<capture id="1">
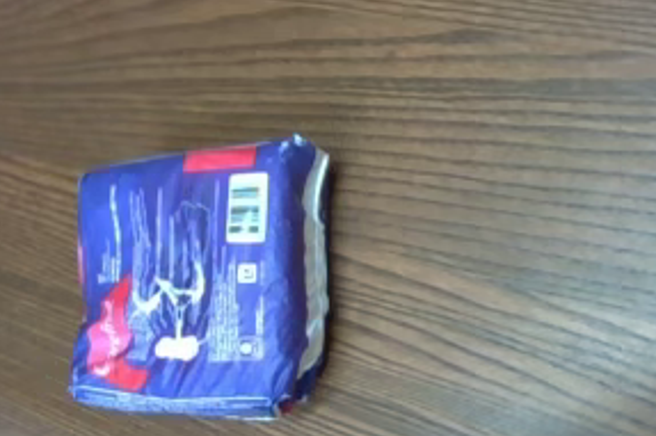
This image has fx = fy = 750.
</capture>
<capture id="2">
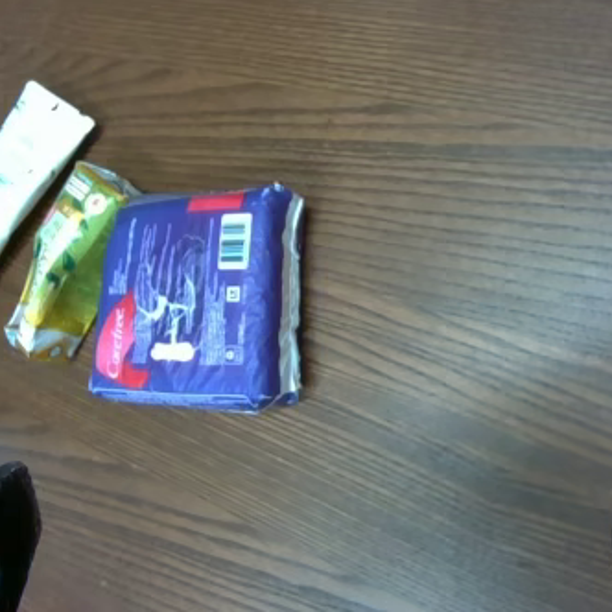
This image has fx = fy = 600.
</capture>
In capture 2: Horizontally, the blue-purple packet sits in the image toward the left.
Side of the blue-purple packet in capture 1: left.
